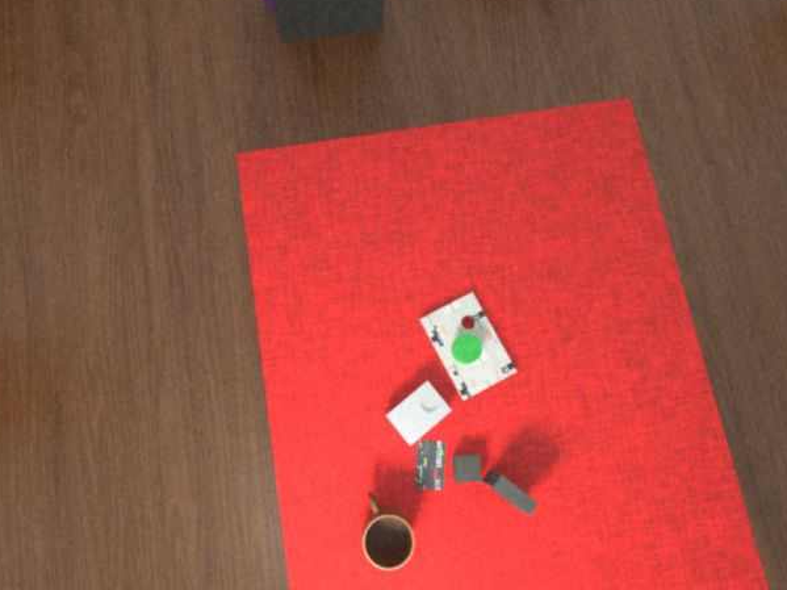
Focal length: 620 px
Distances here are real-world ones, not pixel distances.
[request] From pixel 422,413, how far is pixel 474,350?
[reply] 0.152 m
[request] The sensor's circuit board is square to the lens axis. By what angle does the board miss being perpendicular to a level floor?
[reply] 78 degrees
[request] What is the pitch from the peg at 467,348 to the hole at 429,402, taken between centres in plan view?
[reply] 0.124 m
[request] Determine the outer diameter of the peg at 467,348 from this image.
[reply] 0.055 m
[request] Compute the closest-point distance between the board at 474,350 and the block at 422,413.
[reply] 0.034 m
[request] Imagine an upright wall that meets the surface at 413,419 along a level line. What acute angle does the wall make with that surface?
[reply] 90 degrees
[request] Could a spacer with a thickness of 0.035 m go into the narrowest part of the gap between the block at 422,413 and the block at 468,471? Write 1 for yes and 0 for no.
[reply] 1
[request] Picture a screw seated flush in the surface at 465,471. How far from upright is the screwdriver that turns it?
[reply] 0 degrees
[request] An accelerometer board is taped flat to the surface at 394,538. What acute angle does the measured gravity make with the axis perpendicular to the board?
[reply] 0 degrees
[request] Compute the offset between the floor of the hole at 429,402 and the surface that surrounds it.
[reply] 0.008 m
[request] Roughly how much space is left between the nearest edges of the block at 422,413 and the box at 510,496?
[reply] 0.128 m
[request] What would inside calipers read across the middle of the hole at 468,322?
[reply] 0.028 m
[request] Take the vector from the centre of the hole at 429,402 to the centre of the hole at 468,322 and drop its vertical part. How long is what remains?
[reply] 0.174 m
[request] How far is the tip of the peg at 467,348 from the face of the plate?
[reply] 0.030 m
